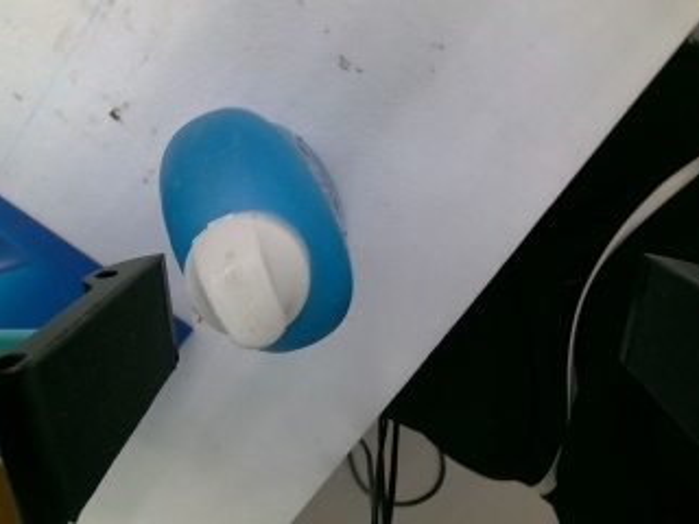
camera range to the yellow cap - Not in this picture
bottle (x, y) - [258, 219]
pixel of the white cap - [250, 280]
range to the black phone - Not in frame
